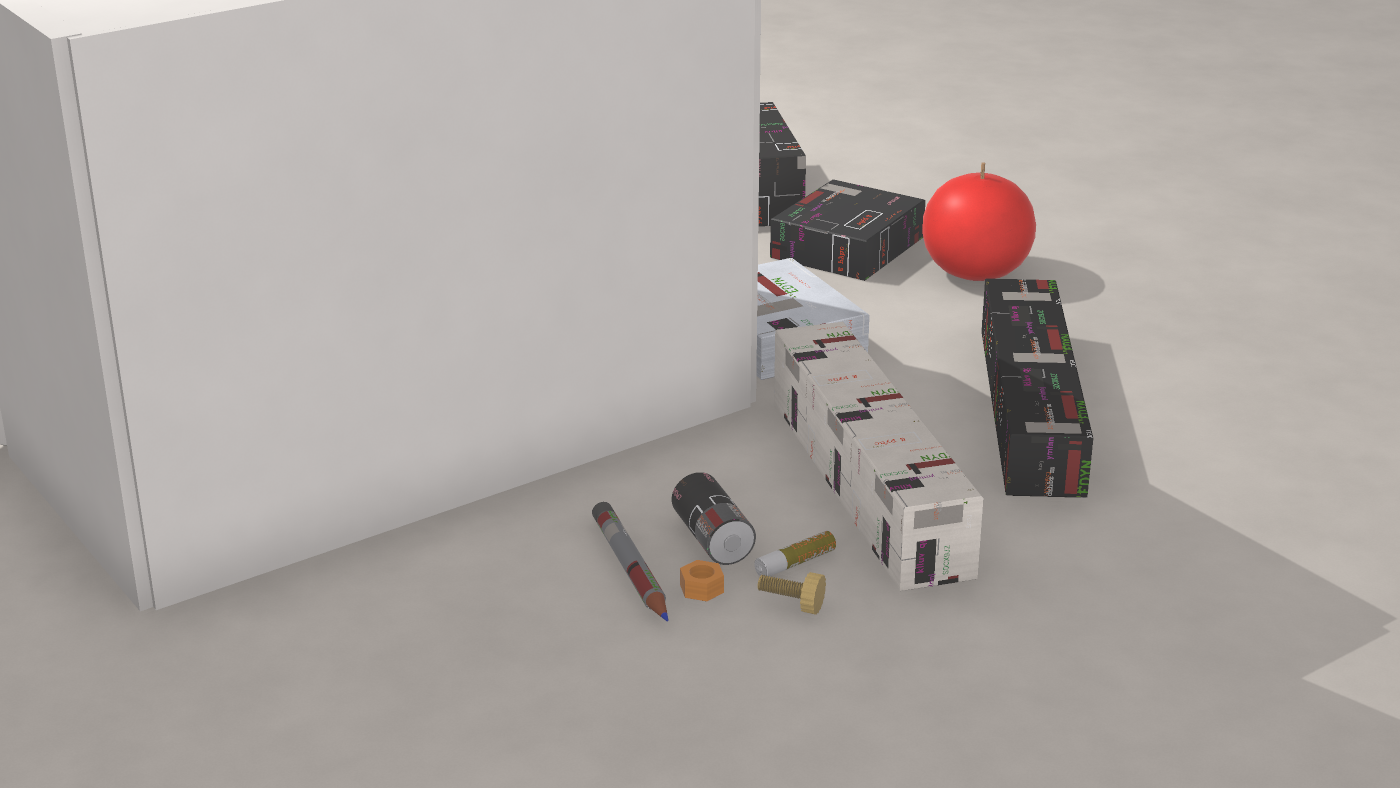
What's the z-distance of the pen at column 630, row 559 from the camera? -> 38.4 inches
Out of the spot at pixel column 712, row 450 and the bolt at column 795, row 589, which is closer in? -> the bolt at column 795, row 589
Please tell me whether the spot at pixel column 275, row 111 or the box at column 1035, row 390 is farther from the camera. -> the box at column 1035, row 390
